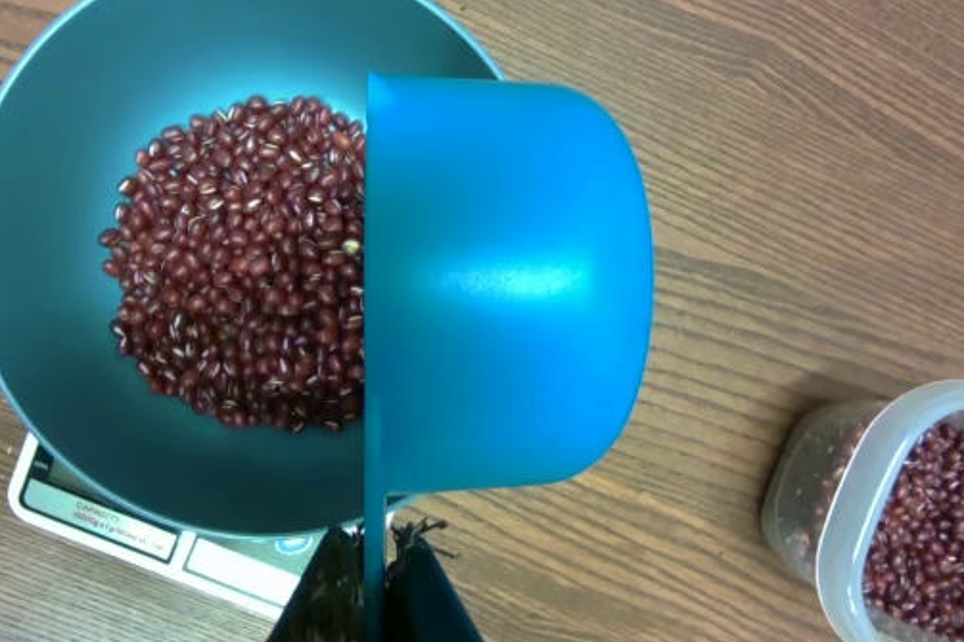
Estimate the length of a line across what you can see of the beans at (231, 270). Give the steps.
True span ≈ 11.5 cm
Edge pixels: (230, 425), (233, 105)
Apparent span = sqrt((233 - 230)^2 + (425 - 105)^2) = 320 px
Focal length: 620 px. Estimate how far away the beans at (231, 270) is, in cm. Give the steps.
Depth = focal length * true span / apparent span = 620 * 11.5 / 320 = 22.3 cm
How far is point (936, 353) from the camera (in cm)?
30.5
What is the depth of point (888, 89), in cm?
29.6
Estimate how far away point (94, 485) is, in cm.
17.4
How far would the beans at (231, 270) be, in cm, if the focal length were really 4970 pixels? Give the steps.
Depth = focal length * true span / apparent span = 4970 * 11.5 / 320 = 178.6 cm
